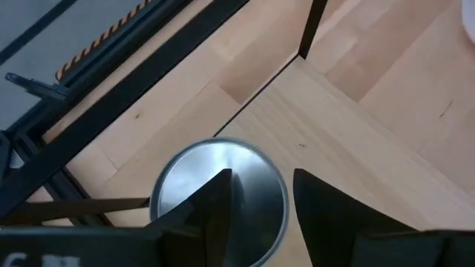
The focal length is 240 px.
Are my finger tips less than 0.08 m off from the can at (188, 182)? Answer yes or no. Yes.
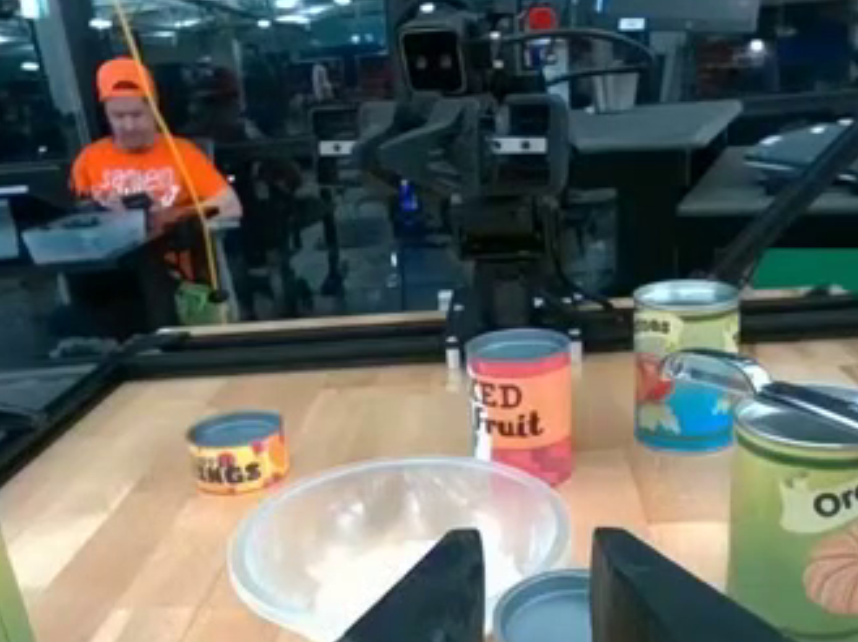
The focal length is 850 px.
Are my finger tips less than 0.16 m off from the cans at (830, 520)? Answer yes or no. No.
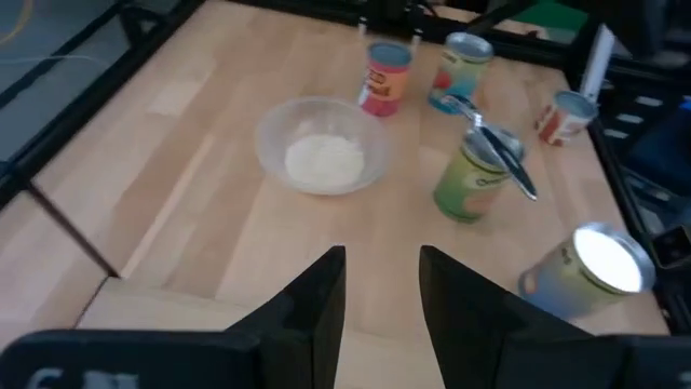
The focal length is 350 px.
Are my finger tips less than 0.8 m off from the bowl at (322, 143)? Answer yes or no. Yes.
